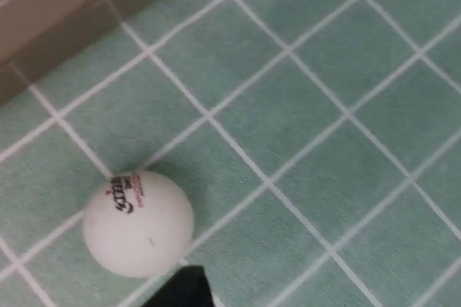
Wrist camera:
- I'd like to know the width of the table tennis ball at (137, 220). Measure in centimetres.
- 4 centimetres or so.
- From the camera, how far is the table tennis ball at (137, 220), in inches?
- Around 9 inches.
